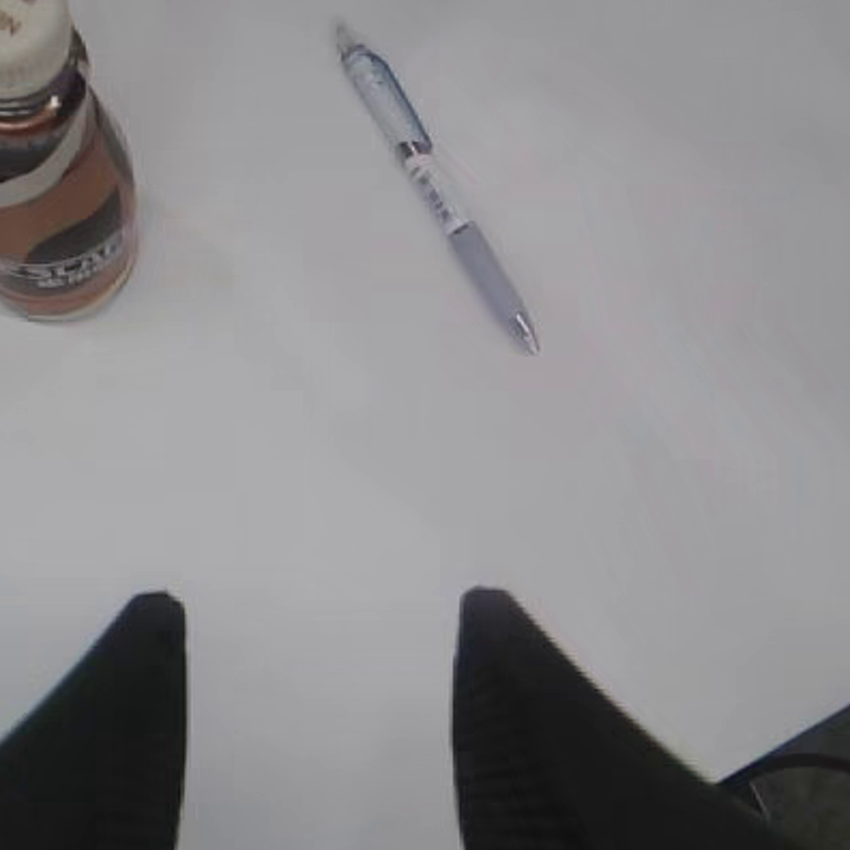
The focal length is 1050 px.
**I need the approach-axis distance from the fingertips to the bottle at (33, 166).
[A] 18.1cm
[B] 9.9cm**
[A] 18.1cm

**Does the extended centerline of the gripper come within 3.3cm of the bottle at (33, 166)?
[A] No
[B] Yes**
[A] No

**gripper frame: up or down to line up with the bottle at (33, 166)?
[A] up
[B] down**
[A] up

